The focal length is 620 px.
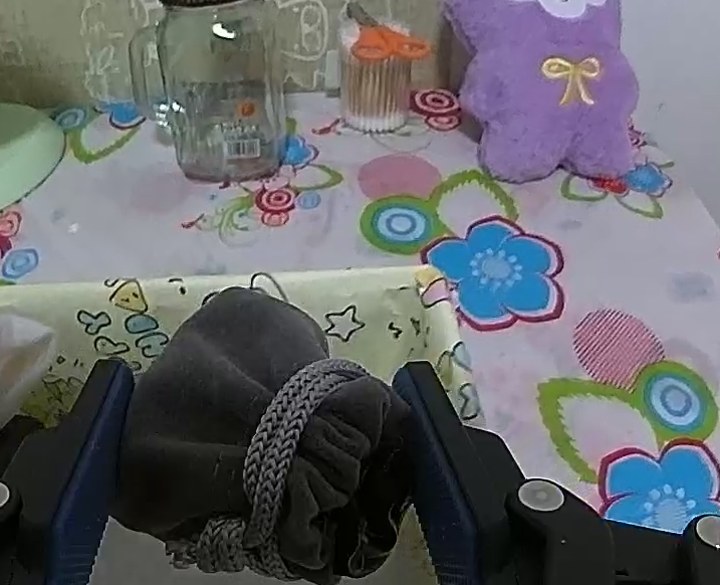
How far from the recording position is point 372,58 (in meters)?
0.380

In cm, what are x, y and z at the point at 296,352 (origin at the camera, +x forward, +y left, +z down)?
(11.4, 1.2, 1.1)

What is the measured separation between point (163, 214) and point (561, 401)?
0.267 metres

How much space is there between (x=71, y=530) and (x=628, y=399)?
27.3cm

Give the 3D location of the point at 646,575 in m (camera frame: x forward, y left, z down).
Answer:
(0.071, -0.039, 0.038)

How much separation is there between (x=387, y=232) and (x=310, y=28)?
0.218 metres

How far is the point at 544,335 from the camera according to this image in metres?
0.315

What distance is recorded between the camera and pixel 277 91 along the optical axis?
1.270ft

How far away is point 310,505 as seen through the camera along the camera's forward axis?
3.70 inches

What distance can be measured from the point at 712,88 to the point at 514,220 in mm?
349

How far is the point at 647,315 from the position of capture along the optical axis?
1.062 ft

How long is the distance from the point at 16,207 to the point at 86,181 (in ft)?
0.184

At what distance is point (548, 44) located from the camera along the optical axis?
0.375 metres

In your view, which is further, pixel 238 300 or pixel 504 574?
pixel 238 300

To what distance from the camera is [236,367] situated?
4.32 inches

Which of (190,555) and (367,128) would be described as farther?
(367,128)

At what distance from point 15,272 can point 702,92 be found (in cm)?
63.1

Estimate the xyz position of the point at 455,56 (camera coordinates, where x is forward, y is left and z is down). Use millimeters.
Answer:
(492, -85, -195)

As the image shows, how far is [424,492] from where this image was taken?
9.8 cm

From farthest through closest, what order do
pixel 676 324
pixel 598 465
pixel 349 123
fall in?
pixel 349 123 > pixel 676 324 > pixel 598 465

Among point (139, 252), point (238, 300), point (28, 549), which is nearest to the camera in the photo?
point (28, 549)

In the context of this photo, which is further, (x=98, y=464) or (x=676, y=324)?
(x=676, y=324)

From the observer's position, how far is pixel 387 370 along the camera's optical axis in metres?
0.230
